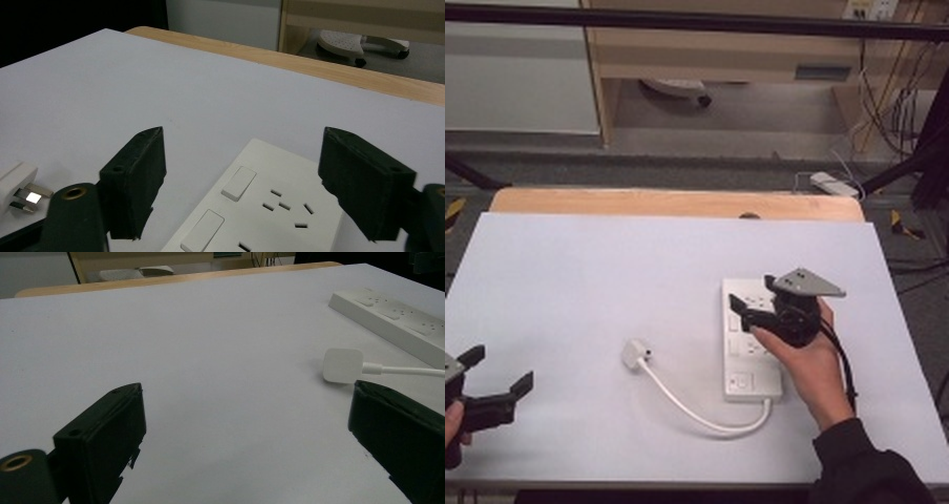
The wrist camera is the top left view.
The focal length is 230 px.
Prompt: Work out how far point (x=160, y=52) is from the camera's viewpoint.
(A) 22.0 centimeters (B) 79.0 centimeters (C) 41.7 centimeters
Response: C

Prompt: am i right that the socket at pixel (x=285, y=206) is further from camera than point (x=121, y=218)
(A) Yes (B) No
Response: A

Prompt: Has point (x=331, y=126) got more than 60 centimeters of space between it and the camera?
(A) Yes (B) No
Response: B

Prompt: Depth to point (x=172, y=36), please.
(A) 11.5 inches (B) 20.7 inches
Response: B

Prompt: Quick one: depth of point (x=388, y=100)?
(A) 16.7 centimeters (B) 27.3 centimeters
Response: B

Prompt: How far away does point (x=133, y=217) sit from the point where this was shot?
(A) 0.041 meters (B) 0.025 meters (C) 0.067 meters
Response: C

